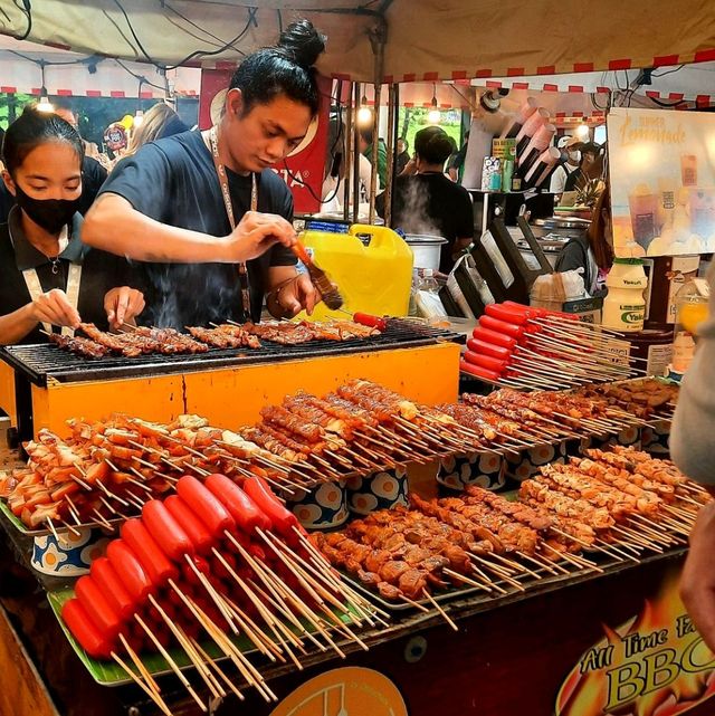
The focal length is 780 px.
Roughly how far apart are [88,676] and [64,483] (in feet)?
1.96

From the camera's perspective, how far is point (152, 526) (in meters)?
2.09

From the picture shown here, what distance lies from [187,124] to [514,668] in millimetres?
5133

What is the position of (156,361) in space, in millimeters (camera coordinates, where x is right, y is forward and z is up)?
(-837, 3244, -14)

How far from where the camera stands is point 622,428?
3.49m

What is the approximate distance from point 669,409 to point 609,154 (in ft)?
6.11

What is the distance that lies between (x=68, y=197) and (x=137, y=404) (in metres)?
2.10

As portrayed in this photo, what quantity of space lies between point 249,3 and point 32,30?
1.49 meters

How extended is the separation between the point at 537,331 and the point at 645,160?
5.15ft

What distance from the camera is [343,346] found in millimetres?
3727

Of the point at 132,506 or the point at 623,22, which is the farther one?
the point at 623,22

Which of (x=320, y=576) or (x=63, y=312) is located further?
(x=63, y=312)

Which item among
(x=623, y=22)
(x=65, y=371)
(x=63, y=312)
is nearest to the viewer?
(x=65, y=371)

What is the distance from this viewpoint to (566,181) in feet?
41.7

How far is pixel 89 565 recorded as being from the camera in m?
2.42

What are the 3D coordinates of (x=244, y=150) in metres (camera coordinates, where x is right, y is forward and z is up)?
(-0.69, 4.75, 1.27)

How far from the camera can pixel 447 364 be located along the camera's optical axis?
3945mm

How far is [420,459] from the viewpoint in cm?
294

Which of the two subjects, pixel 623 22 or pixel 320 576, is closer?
pixel 320 576

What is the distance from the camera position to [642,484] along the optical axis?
311 cm

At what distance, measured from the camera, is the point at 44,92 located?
720 centimetres

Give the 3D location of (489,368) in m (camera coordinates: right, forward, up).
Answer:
(0.73, 4.31, -0.06)

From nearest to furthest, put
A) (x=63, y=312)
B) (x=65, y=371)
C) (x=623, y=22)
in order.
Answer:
(x=65, y=371), (x=63, y=312), (x=623, y=22)
